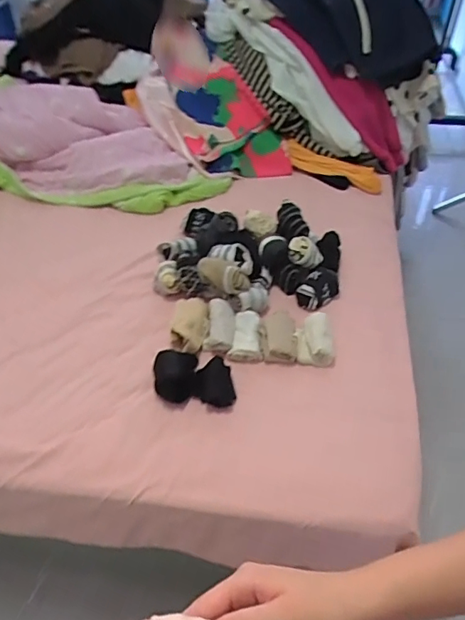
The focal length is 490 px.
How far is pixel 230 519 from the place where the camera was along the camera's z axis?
0.766 meters

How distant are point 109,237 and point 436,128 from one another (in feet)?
5.825

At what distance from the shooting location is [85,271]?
1.118 m

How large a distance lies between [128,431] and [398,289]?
677 millimetres

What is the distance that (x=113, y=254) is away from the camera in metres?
1.153

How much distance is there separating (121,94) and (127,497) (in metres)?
1.259

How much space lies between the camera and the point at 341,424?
861mm

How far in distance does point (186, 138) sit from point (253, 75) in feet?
0.914

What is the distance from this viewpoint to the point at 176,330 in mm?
908

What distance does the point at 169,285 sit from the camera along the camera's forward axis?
100.7 cm

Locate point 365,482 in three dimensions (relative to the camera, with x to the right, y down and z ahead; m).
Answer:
(0.219, 0.284, 0.808)

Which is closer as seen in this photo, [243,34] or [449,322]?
[243,34]

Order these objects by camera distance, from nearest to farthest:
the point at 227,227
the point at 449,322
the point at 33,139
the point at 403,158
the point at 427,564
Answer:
the point at 427,564, the point at 227,227, the point at 33,139, the point at 403,158, the point at 449,322

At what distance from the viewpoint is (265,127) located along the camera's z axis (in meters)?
1.324

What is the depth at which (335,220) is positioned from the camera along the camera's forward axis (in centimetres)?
119.4

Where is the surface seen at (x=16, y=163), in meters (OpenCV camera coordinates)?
(-0.569, -0.385, 1.295)

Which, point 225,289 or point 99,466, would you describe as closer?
point 99,466

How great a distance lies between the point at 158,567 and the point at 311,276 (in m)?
0.747

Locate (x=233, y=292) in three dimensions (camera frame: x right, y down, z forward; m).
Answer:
(0.002, -0.034, 0.959)

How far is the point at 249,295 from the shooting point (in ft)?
3.159

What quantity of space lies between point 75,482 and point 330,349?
490 millimetres

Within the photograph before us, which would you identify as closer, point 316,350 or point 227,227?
point 316,350

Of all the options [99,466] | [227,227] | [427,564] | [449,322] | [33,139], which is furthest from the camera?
[449,322]
